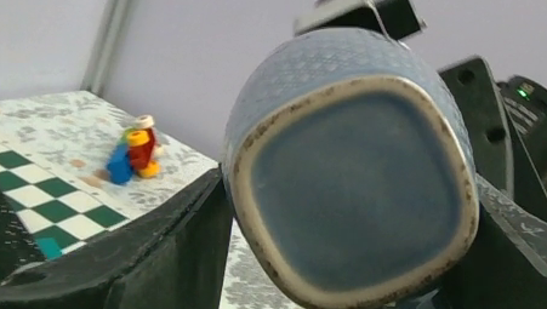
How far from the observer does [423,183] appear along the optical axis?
0.099 metres

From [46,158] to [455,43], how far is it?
1.919ft

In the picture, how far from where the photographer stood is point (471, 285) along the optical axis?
0.123 m

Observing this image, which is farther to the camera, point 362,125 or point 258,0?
point 258,0

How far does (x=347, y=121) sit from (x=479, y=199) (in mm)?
38

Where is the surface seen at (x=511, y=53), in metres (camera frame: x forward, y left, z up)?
(0.707, -0.344, 0.145)

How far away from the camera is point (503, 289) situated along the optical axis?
96 millimetres

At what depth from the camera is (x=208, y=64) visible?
0.910 m

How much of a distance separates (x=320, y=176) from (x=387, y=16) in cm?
16.1

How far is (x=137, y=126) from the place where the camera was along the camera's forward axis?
79.4 cm

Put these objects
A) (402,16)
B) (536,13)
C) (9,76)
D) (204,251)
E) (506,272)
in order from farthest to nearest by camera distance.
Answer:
(9,76), (536,13), (402,16), (204,251), (506,272)

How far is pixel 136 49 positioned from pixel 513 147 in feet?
2.799

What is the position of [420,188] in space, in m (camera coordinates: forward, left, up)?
(0.100, -0.029, -0.007)

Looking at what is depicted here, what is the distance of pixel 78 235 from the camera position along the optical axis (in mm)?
603

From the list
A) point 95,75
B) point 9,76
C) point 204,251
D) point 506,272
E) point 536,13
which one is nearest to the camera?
point 506,272

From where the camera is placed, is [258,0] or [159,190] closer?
[159,190]

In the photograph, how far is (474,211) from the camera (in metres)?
0.101

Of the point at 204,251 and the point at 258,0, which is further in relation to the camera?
the point at 258,0

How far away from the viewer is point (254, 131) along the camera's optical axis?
0.329 feet

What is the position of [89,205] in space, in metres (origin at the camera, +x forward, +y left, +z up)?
(0.663, 0.215, -0.059)

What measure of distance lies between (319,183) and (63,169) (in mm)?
671

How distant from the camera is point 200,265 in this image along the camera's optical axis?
118 mm

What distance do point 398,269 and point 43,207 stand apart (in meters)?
0.593
